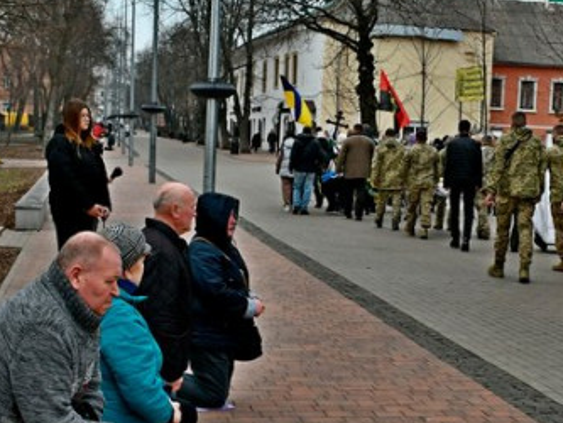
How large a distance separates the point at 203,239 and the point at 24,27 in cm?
2595

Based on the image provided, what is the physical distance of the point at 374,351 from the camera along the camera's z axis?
9682 millimetres

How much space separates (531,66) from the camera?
7795cm

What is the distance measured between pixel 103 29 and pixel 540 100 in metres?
31.9

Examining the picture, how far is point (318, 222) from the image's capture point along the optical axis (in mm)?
22221

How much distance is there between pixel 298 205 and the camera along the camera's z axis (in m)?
24.0

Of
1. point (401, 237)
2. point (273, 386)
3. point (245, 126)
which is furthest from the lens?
point (245, 126)

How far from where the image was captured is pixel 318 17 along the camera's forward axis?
52.7m

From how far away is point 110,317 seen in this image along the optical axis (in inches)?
182

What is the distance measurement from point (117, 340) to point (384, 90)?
92.8ft

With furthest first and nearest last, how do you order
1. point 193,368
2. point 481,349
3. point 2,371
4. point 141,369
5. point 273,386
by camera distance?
point 481,349 > point 273,386 > point 193,368 > point 141,369 > point 2,371

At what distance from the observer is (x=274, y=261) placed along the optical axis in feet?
51.8

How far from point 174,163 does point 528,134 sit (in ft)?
125

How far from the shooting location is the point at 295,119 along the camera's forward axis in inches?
1234

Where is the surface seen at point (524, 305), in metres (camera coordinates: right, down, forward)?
(2.54, 0.98, 12.30)

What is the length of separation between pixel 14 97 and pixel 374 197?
5276 cm

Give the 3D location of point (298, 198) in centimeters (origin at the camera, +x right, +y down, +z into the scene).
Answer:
(35, -26, 2393)

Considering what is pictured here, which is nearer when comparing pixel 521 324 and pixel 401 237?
pixel 521 324

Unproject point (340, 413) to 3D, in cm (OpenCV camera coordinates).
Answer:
(38, 127, 752)

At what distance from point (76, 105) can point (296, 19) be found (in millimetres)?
42552

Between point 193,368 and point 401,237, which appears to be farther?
point 401,237

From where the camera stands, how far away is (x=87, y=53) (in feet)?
216
